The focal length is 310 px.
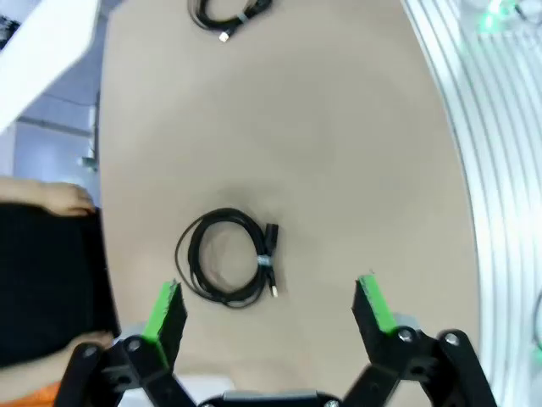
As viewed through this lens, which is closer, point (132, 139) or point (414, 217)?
point (414, 217)

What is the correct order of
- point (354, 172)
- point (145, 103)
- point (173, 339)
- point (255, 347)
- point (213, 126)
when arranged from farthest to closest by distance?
1. point (145, 103)
2. point (213, 126)
3. point (255, 347)
4. point (354, 172)
5. point (173, 339)

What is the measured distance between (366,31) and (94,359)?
45.8cm

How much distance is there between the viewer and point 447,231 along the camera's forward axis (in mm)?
328

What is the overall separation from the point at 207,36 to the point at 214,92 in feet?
0.393

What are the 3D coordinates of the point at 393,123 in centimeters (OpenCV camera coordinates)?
(15.5, -10.8, 35.6)

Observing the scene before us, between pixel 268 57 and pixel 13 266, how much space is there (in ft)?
1.975

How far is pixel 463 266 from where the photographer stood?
0.318 m

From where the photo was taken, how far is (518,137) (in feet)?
1.322

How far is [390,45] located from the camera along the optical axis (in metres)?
0.357

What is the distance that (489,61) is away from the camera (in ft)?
1.376

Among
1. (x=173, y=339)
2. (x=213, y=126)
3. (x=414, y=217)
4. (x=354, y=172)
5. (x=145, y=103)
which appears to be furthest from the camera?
(x=145, y=103)

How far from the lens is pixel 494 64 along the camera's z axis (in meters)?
0.416

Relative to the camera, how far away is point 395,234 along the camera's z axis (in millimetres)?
352

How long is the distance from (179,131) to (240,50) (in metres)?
0.162

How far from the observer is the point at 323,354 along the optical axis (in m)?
0.378

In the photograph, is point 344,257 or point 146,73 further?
point 146,73

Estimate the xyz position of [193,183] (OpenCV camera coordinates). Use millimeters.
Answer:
(-116, -39, 458)

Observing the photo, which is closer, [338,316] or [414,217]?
[414,217]

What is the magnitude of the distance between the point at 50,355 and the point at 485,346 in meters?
0.880

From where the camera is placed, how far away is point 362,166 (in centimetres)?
36.9

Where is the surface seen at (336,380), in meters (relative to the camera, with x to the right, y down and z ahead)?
(0.091, 0.234, 0.369)

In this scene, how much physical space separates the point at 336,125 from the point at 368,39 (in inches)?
5.47
